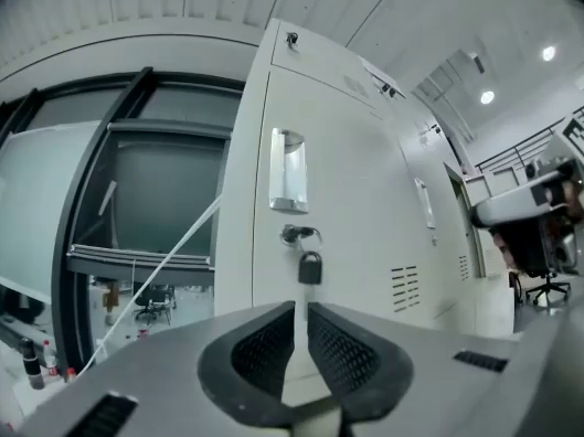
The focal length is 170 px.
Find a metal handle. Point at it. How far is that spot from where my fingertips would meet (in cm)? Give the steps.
Where the fingertips would meet: pixel (313, 299), depth ≈ 11.0 cm
Metal handle: pixel (287, 171), depth ≈ 17.7 cm
Forward = object depth - fingertip depth = 17.7 - 11.0 = 6.7 cm
Right of the fingertips ≈ -2.4 cm
Down from the fingertips ≈ -11.0 cm
Distance = sqrt(forward^2 + right^2 + down^2) = sqrt(6.7^2 + (-2.4)^2 + (-11.0)^2) = 13.1 cm
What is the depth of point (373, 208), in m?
0.22
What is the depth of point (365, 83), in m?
0.37
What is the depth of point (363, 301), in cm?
17.3
